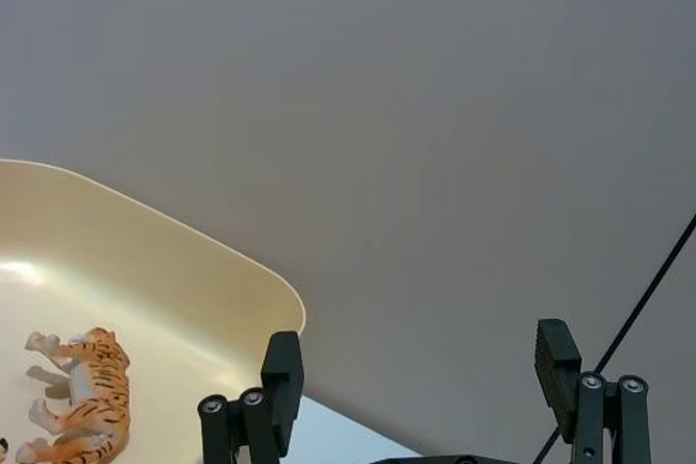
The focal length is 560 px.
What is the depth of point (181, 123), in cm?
35.4
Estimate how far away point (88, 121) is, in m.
0.373
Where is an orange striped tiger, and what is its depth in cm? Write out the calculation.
Location: (95, 425)
Edge pixels: (32, 420), (129, 428)
Apparent size = sqrt((129 - 32)^2 + (428 - 420)^2) = 97 px
Real size: about 5.1 cm
Depth = focal length * real size / apparent size = 560 * 5.1 / 97 = 29.4 cm
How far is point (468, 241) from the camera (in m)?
0.328
